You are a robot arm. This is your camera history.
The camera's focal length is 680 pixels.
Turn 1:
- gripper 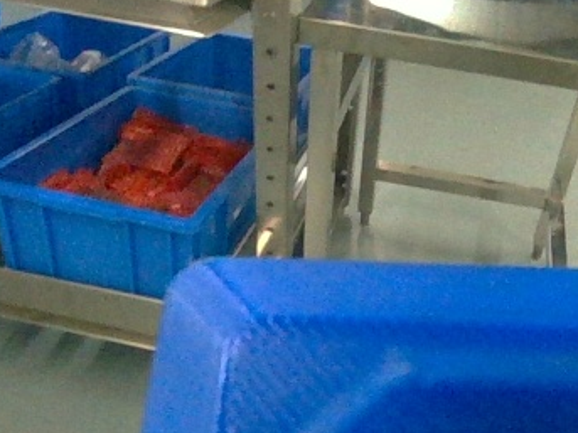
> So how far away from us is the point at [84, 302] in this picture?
approximately 110.0 centimetres
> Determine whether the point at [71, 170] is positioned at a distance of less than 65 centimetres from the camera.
no
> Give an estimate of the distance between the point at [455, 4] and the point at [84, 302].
approximately 72.1 centimetres
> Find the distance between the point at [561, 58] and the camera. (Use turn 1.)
approximately 83.6 centimetres
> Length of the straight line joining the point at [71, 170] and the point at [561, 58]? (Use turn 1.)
approximately 85.4 centimetres
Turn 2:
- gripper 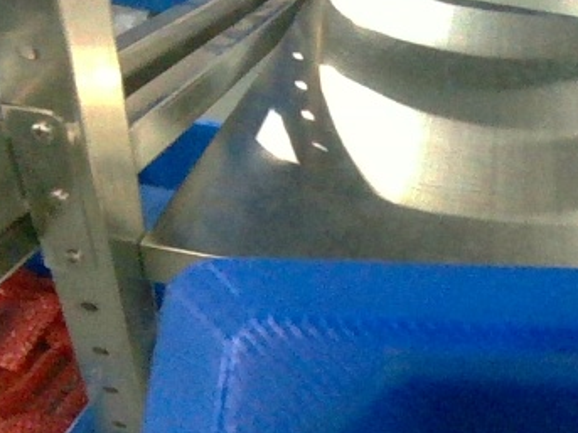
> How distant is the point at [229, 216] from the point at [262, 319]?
approximately 44.3 centimetres
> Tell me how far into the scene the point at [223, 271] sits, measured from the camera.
approximately 11.5 centimetres
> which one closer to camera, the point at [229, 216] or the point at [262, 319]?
the point at [262, 319]
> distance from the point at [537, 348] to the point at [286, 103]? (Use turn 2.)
approximately 62.3 centimetres
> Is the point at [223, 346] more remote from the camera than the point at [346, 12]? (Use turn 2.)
no
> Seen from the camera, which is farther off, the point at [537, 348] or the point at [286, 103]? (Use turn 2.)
the point at [286, 103]
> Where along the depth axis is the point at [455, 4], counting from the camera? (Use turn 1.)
approximately 97.5 centimetres
